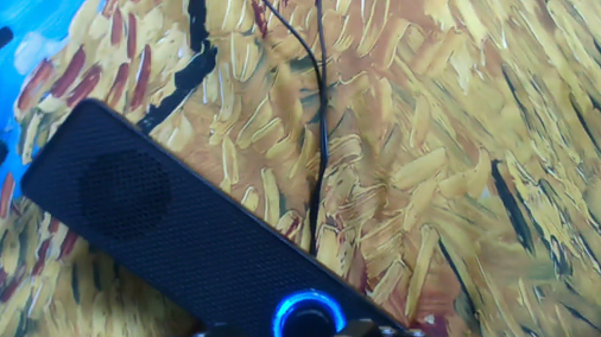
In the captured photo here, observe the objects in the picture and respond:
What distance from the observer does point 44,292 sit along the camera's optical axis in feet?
1.000

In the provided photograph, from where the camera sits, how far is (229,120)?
324 mm

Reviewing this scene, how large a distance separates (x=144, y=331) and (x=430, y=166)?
0.201 meters

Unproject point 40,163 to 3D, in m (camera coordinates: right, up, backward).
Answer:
(-0.125, 0.003, -0.259)

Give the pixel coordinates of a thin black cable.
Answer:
(322, 103)

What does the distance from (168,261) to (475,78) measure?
0.223 meters

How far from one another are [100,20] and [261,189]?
0.447 ft

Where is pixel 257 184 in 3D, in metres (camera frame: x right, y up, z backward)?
(-0.026, -0.010, -0.324)

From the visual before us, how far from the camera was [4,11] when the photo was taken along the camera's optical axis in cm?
31.0

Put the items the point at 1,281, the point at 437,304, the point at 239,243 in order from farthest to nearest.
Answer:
the point at 437,304 → the point at 1,281 → the point at 239,243

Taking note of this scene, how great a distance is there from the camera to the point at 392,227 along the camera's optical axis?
0.335m

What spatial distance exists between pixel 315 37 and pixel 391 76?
0.054 metres

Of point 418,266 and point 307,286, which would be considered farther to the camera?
point 418,266

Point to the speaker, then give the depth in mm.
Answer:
(156,224), 264 mm

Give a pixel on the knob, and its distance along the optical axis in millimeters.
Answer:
[309, 318], 267 millimeters

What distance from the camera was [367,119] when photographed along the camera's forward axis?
0.336m

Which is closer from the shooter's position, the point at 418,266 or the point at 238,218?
the point at 238,218

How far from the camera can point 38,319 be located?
0.997ft

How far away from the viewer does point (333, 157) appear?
0.331m

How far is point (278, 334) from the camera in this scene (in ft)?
0.876
